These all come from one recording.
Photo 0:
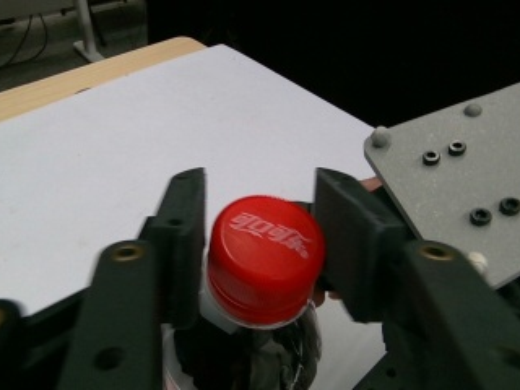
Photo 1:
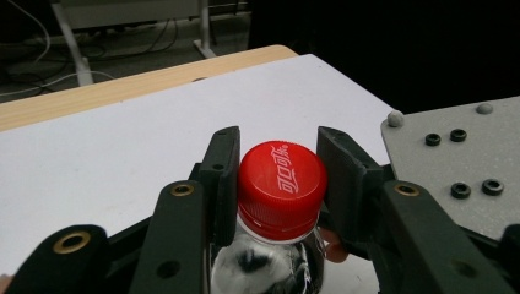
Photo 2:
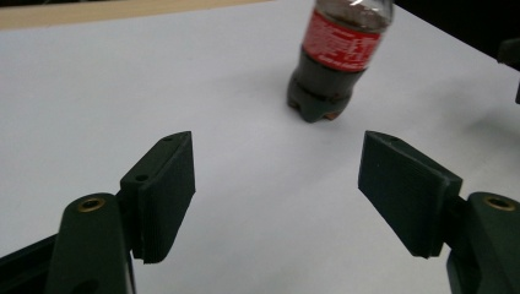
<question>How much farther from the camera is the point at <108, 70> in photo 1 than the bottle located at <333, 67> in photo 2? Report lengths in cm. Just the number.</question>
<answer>131.9</answer>
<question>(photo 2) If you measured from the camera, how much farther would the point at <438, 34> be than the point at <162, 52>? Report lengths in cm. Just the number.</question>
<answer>18.1</answer>
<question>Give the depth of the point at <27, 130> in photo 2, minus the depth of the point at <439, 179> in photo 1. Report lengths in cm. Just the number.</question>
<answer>12.7</answer>
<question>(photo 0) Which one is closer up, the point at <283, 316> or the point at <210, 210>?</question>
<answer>point at <283, 316></answer>
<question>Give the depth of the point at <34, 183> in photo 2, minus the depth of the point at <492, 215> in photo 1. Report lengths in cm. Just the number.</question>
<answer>11.3</answer>
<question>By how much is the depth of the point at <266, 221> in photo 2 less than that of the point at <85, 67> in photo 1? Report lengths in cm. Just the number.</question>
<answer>126.0</answer>
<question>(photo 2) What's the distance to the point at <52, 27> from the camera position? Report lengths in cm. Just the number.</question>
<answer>28.7</answer>
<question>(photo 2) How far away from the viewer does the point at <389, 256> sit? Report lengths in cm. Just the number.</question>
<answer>19.4</answer>
